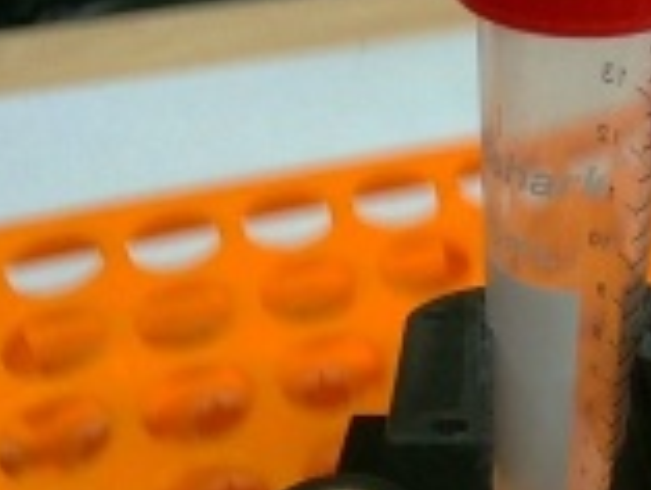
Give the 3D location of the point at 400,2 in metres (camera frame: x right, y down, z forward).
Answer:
(0.036, -0.110, 0.420)

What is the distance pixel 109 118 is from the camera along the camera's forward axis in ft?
1.04

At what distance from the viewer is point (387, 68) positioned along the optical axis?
333 mm

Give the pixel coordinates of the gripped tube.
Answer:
[574,213]

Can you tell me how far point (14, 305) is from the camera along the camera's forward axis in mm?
177

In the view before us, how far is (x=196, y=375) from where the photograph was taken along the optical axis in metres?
0.16

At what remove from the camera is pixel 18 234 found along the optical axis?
0.19 m

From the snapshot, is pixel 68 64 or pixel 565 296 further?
pixel 68 64

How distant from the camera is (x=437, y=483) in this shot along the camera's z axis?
0.07 metres

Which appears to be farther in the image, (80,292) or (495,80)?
(80,292)

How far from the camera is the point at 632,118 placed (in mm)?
65

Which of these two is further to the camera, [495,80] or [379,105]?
[379,105]

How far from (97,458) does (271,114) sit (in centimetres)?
18.5

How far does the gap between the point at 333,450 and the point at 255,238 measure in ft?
0.18

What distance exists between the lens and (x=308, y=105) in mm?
316

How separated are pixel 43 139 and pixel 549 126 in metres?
0.27

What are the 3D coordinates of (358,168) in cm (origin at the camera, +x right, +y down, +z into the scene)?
(0.8, -1.6, 19.8)
